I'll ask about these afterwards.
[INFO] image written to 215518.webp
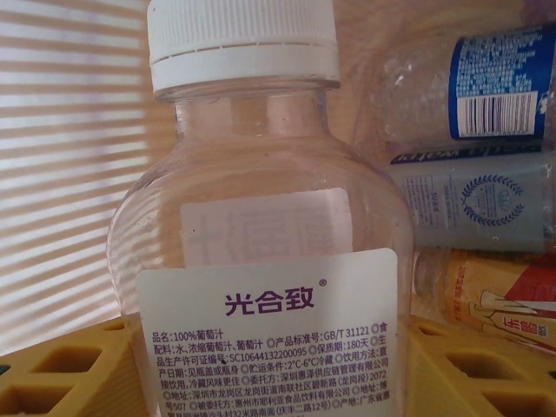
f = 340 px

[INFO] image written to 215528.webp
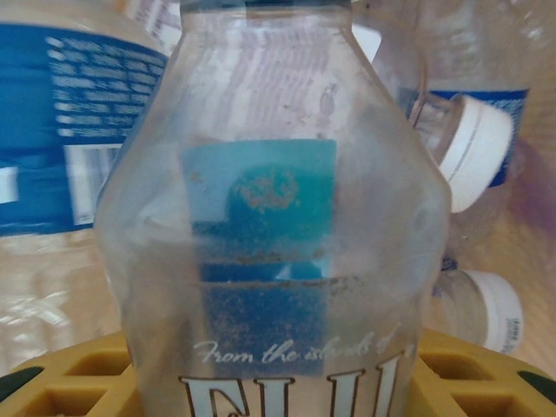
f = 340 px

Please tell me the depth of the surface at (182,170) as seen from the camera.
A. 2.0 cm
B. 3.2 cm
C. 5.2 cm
C
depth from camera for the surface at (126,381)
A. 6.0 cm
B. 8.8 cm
A
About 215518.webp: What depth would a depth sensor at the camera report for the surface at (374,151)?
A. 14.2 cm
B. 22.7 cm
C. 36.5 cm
B
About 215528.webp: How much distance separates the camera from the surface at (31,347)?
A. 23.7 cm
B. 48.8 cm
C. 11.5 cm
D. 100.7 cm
C
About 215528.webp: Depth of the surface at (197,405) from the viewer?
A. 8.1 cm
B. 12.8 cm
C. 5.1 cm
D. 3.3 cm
C
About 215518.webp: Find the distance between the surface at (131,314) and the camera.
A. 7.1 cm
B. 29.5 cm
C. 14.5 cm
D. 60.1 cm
A
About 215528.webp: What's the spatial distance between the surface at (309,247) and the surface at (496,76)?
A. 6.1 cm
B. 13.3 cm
B
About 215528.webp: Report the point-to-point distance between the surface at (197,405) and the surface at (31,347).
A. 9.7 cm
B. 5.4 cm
A
